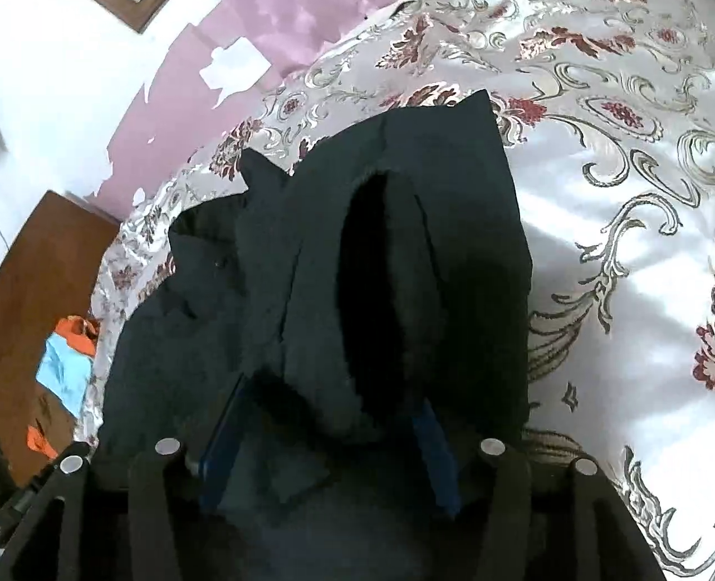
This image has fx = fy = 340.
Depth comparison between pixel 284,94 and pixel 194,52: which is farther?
pixel 194,52
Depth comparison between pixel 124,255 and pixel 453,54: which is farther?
pixel 124,255
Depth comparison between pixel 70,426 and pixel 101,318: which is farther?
pixel 101,318
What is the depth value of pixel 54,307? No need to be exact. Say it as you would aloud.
ninety-one centimetres
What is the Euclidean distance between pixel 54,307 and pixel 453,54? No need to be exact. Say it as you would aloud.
one hundred forty-two centimetres
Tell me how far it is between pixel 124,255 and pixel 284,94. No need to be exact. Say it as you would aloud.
eighty-seven centimetres
